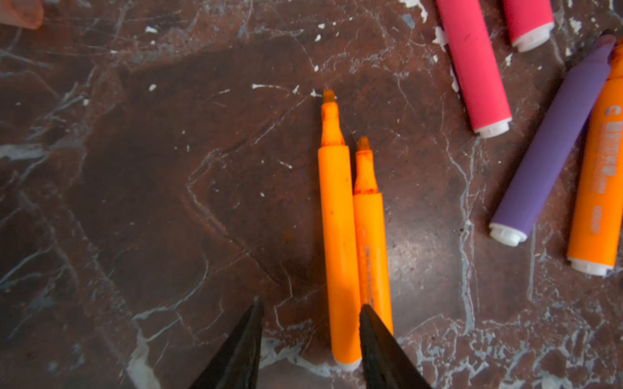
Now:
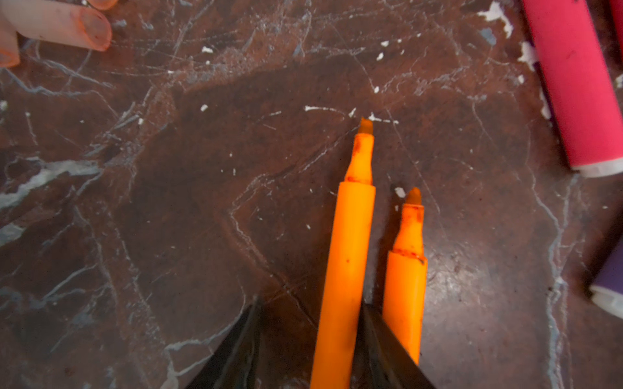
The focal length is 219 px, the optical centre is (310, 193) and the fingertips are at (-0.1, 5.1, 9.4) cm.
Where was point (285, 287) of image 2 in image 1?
[244, 250]
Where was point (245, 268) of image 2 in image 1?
[206, 237]
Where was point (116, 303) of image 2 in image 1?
[76, 283]
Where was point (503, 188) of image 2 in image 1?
[424, 151]
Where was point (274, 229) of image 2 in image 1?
[231, 198]
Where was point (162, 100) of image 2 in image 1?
[107, 80]
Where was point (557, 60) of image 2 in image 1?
[458, 41]
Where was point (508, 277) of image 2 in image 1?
[430, 223]
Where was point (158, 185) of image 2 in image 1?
[111, 165]
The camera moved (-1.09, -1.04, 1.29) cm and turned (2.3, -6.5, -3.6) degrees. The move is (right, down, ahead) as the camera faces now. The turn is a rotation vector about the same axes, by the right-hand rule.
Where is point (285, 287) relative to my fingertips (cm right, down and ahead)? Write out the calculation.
In image 1: (244, 250)
Lens distortion: small
With the camera's turn undone = (244, 250) rotated by (-2.3, 6.5, 3.6) degrees = (266, 254)
Disparity in y = 254 - 287 = -33 px
Pixels from centre = 254 - 193 = 61 px
Depth = (focal length * move down - pixels from centre * move ahead) / disparity = (219 * (-1.04) - 61 * 1.29) / (-33) = (-227.76 - 78.69) / (-33) = -306.45 / (-33) = 9.3 cm
Right of the camera: about -1.1 cm
Down from the camera: about 3.8 cm
Offset = (right, down, depth) - fingertips = (-1.1, 3.8, 9.3) - (-0.1, 5.1, 9.4) = (-1.0, -1.3, -0.1) cm
If I closed now, would that point be between the fingertips? maybe
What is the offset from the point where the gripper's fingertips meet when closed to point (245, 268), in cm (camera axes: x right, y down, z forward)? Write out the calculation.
In image 1: (206, 237)
Lens distortion: small
With the camera's turn undone = (206, 237) rotated by (-2.3, 6.5, 3.6) degrees = (232, 238)
Disparity in y = 238 - 268 = -30 px
Pixels from centre = 238 - 193 = 45 px
Depth = (focal length * move down - pixels from centre * move ahead) / disparity = (219 * (-1.04) - 45 * 1.29) / (-30) = (-227.76 - 58.05) / (-30) = -285.81 / (-30) = 9.5 cm
Right of the camera: about -2.8 cm
Down from the camera: about 3.1 cm
Offset = (right, down, depth) - fingertips = (-2.8, 3.1, 9.5) - (-0.1, 5.1, 9.4) = (-2.7, -2.0, 0.1) cm
If I closed now, would that point be between the fingertips? maybe
